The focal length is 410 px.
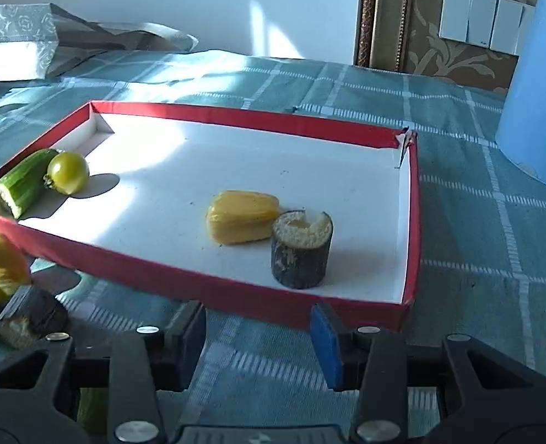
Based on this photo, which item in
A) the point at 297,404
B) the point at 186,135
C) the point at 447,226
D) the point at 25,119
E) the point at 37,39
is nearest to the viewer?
the point at 297,404

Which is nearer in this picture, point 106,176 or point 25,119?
point 106,176

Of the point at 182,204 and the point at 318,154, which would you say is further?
the point at 318,154

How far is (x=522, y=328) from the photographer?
219mm

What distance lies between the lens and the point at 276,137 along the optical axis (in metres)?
0.36

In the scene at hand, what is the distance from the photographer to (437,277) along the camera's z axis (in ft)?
0.83

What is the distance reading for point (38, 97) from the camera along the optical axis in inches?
18.96

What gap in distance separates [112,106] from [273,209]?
0.23 metres

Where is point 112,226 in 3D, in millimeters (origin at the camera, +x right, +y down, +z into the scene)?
(-115, 4, 282)

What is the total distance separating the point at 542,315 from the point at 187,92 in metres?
0.44

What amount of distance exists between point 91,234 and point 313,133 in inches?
7.89

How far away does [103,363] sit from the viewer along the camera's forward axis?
0.08m

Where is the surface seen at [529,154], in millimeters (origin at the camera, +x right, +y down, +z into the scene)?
(260, -66, 356)

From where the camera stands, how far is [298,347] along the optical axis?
0.21 m

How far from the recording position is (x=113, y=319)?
22.2 centimetres

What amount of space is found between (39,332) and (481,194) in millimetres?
346

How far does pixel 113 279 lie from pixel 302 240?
0.12m

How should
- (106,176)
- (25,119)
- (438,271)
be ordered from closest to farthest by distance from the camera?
(438,271) → (106,176) → (25,119)

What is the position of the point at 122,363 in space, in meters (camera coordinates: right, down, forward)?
(-0.030, 0.029, 0.076)

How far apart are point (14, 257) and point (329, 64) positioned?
51.0cm

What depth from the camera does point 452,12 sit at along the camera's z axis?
1.759ft

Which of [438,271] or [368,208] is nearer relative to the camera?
[438,271]

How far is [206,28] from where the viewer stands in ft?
2.44
